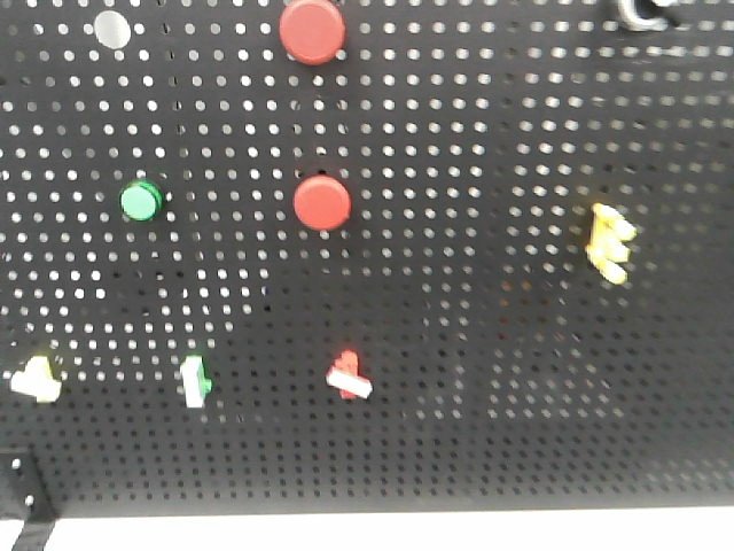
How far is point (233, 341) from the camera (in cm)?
46.1
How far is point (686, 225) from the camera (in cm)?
42.9
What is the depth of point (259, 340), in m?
0.461
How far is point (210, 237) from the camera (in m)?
0.418
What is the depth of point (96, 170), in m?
0.399
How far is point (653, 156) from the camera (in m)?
0.406
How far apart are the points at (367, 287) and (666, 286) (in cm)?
24.0
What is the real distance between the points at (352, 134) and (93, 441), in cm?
36.4
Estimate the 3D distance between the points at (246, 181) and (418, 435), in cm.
27.4
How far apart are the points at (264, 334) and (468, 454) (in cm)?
22.4
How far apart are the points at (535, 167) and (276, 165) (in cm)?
18.4
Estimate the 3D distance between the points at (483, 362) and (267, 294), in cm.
18.9
